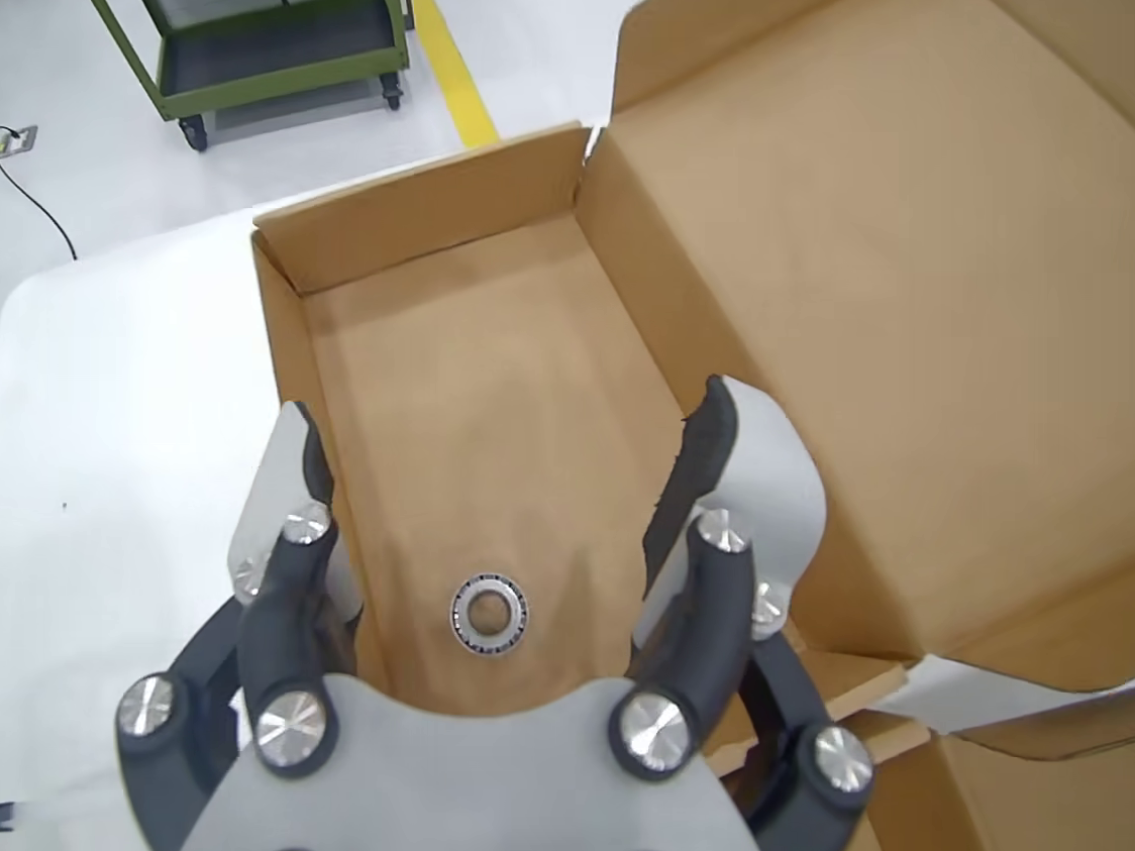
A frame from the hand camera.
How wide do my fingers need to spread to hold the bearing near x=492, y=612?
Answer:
0.037m
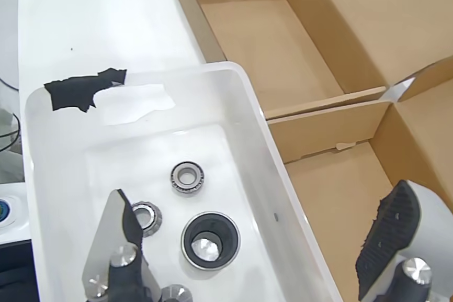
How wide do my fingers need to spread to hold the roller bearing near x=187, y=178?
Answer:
0.037m
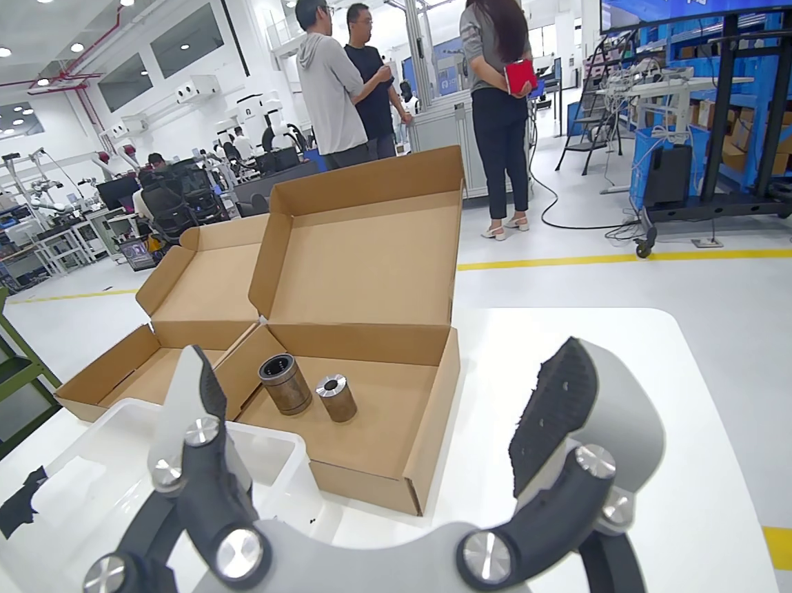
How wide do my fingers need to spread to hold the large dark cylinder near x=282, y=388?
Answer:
0.048m
